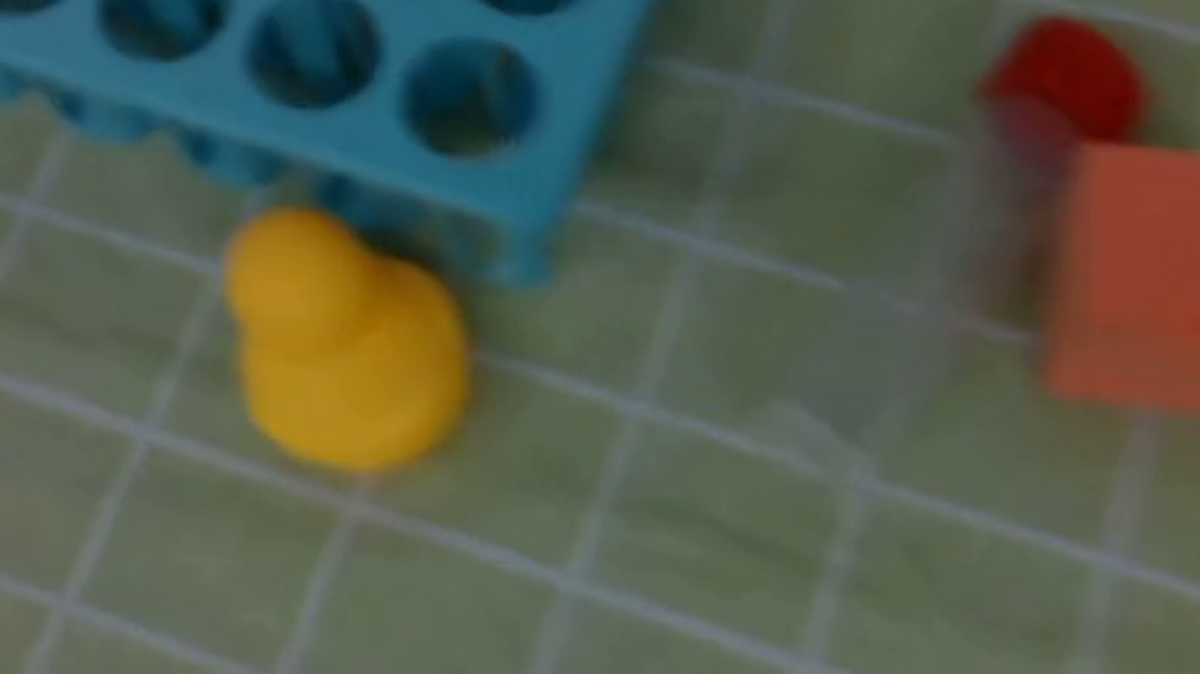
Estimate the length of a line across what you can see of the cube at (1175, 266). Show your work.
Physical size: about 5.0 cm
Opposite edges: (1160, 405), (1188, 153)
Size in pixels = sqrt((1188 - 1160)^2 + (405 - 153)^2) = 254 px
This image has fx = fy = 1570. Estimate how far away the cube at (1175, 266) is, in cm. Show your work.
Depth = focal length * physical size / size in pixels = 1570 * 5.0 / 254 = 30.9 cm
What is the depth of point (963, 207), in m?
0.340
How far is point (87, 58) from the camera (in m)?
0.329
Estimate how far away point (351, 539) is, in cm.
33.9
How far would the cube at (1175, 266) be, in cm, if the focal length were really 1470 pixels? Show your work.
Depth = focal length * physical size / size in pixels = 1470 * 5.0 / 254 = 28.9 cm
